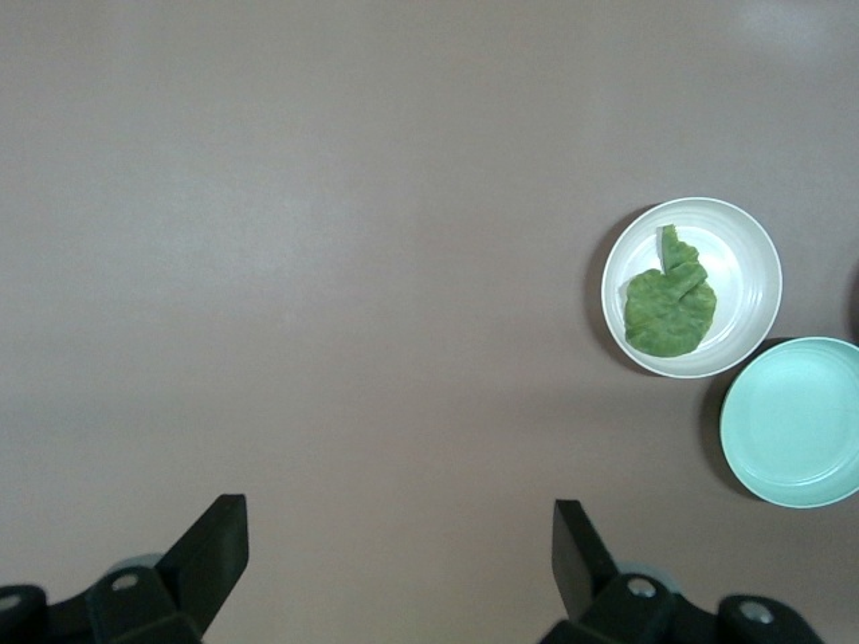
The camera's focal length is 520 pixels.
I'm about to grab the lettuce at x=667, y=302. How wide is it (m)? 0.099 m
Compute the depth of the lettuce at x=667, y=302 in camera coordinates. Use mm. 571 mm
